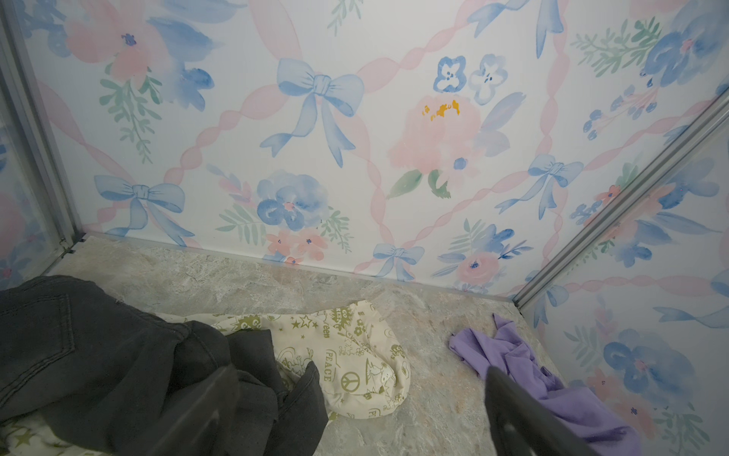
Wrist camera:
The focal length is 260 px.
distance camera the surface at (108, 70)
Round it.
The surface at (108, 70) lies at roughly 37 cm from the camera.

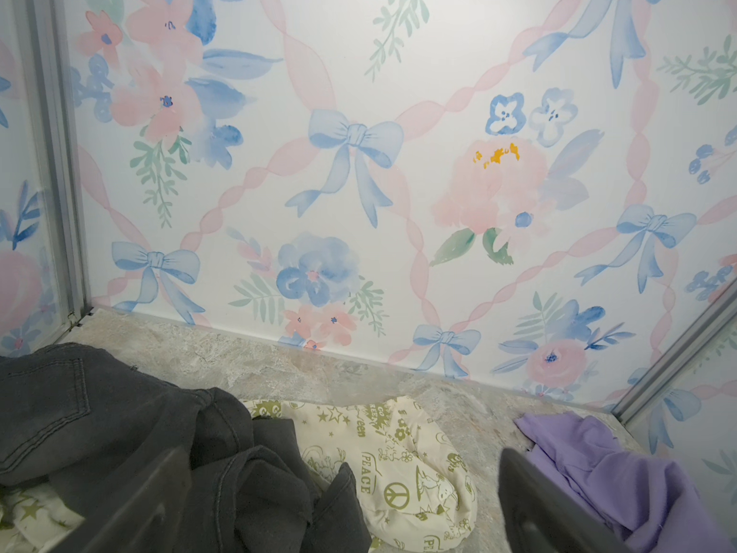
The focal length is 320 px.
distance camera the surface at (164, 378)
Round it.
The surface at (164, 378) lies at roughly 45 cm from the camera.

